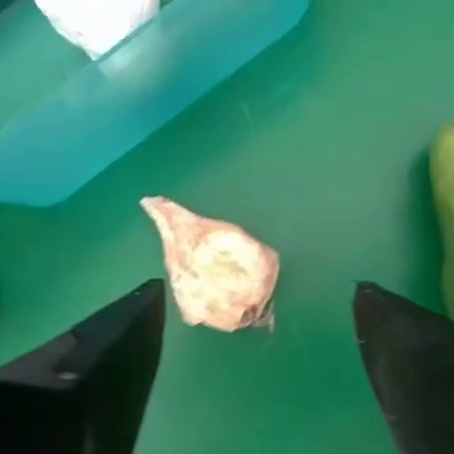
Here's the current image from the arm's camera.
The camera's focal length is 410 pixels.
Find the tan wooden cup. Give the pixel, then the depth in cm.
No tan wooden cup in view.
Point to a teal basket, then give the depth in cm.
column 107, row 114, 15.4 cm
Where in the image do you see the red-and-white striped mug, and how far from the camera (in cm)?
No red-and-white striped mug in this image.
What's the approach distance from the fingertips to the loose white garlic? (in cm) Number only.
3.0
